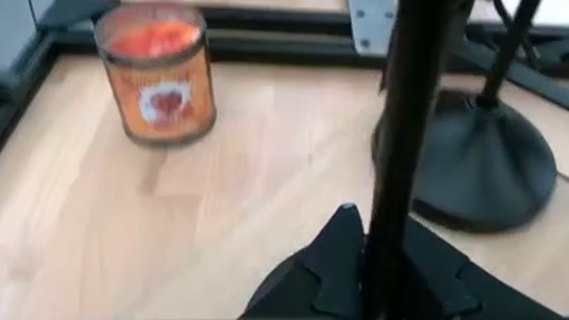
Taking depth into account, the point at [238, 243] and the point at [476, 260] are 0.08 m apart.
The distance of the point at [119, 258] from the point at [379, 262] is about 0.27 m.
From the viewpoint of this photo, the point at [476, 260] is 0.14 m away.
